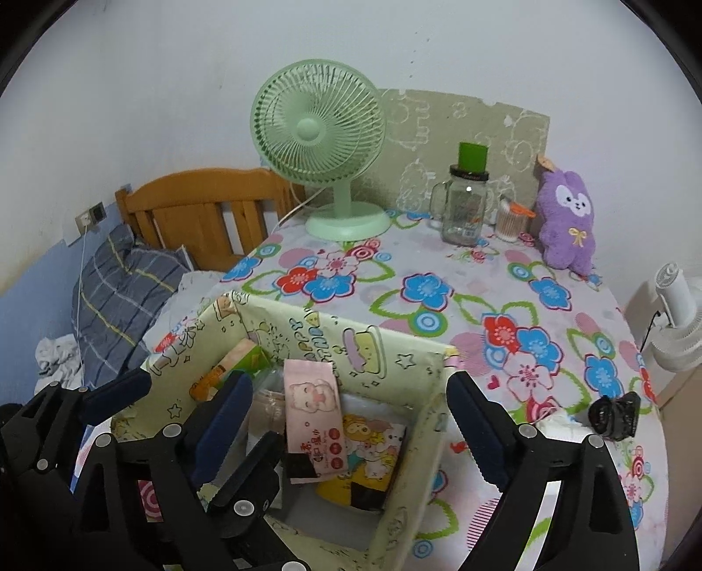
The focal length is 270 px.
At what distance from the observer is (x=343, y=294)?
36.9 cm

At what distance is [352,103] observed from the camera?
0.303 m

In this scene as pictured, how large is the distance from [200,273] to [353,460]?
617 millimetres

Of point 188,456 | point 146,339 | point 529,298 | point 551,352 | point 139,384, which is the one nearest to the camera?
point 188,456

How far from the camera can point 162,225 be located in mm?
847

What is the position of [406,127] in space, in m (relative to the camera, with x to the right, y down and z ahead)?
(0.122, -0.367, 0.477)

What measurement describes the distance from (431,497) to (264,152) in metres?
0.506

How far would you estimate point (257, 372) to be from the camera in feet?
0.733

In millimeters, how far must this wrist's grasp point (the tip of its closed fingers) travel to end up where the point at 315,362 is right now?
84

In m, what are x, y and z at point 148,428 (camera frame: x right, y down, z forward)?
(-0.148, 0.094, 0.143)

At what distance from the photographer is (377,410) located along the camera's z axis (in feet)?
0.693

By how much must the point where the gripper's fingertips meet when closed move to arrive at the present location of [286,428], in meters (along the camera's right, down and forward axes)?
(-0.043, 0.048, 0.034)

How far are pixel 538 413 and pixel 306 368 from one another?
0.233m

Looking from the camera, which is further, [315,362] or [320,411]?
[315,362]

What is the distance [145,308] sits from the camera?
0.659 meters

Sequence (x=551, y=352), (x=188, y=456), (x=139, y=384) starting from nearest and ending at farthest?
(x=188, y=456), (x=139, y=384), (x=551, y=352)

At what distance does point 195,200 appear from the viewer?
71.8 centimetres

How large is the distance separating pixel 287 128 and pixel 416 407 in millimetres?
392

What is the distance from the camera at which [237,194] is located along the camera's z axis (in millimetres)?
664

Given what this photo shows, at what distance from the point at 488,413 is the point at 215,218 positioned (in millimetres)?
867

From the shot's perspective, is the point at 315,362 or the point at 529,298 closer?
the point at 315,362

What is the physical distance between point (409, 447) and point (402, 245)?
0.364m

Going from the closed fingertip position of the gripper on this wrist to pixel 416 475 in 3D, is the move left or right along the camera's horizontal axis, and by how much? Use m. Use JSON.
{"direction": "right", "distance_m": 0.035}

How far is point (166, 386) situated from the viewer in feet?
0.538

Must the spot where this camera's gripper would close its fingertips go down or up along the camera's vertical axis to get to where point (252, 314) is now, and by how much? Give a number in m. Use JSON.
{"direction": "up", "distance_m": 0.025}

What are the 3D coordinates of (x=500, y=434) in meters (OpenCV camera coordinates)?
(0.047, 0.041, 0.067)
